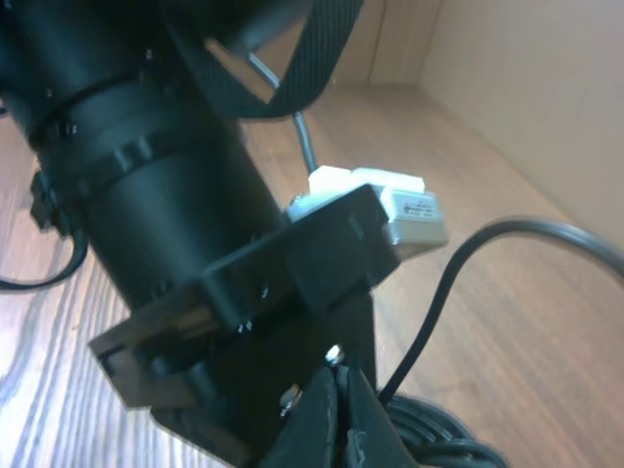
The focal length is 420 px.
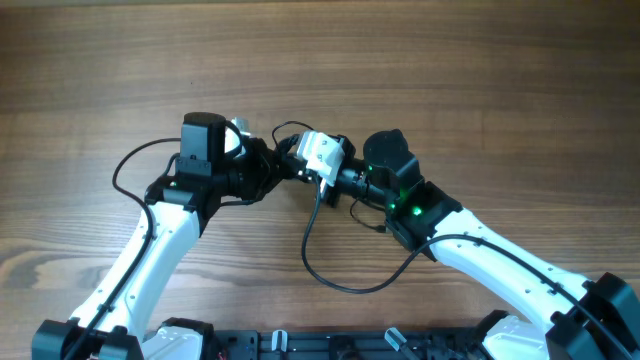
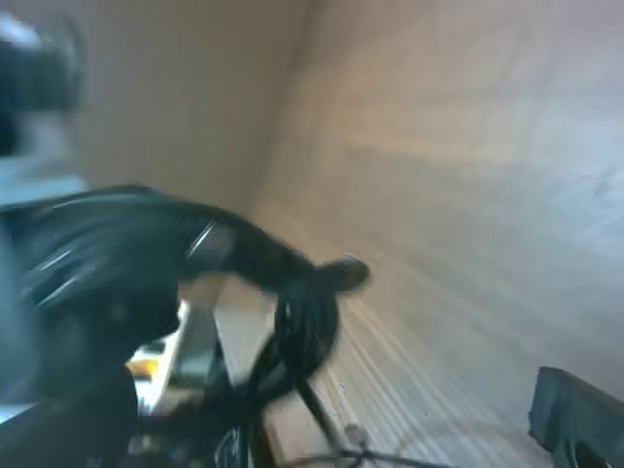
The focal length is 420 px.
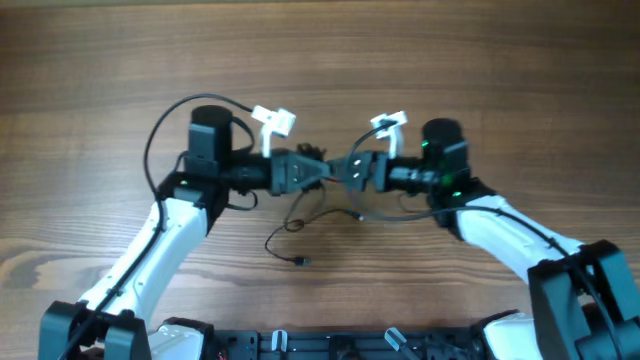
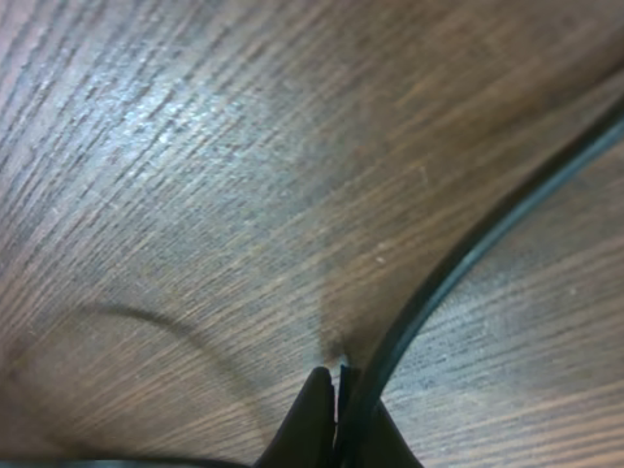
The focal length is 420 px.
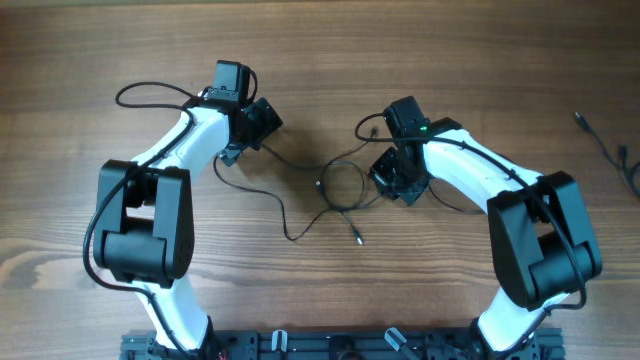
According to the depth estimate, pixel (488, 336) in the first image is 38.7 centimetres from the camera.
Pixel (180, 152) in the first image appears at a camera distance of 11.5 centimetres.
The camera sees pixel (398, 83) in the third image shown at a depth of 40.9 centimetres.
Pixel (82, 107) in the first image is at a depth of 11.3 centimetres.
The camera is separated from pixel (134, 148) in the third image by 77.4 centimetres.
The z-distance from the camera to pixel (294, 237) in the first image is 10.0 centimetres.
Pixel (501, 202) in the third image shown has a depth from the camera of 25.2 centimetres.
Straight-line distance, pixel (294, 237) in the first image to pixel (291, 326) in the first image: 3.0 centimetres.
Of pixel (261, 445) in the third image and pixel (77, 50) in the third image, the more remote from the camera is pixel (77, 50) in the third image.
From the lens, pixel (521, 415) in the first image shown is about 33.0 centimetres away.
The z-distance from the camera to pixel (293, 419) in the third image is 44.6 centimetres.
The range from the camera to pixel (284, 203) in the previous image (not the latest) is 7.6 centimetres.
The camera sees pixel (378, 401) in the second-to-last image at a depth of 7.5 centimetres.
